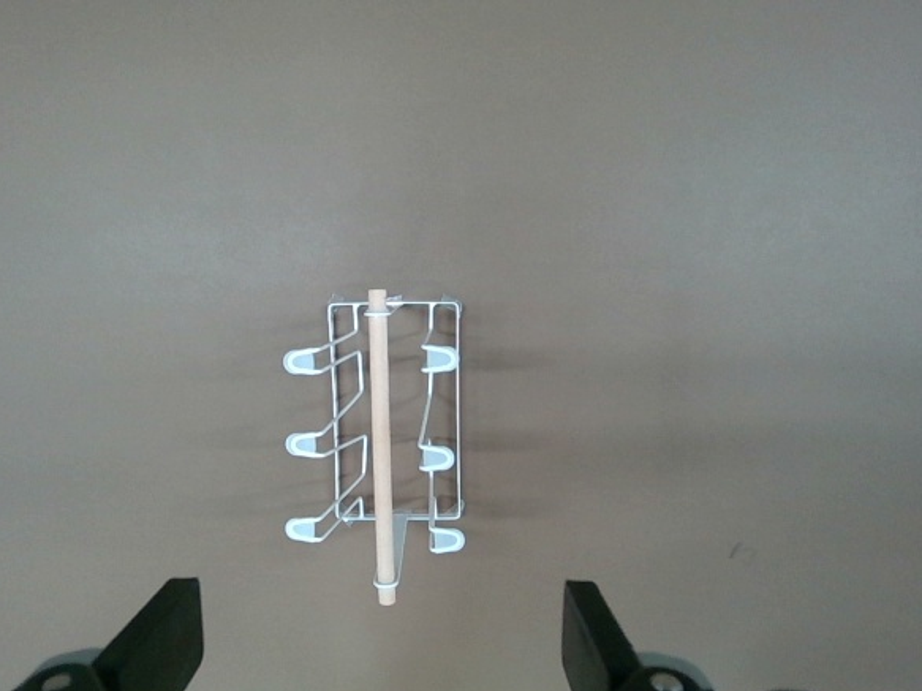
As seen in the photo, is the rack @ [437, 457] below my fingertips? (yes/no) No.
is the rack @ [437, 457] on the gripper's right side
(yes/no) Yes.
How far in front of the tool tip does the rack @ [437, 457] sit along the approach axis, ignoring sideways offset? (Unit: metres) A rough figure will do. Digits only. 0.32
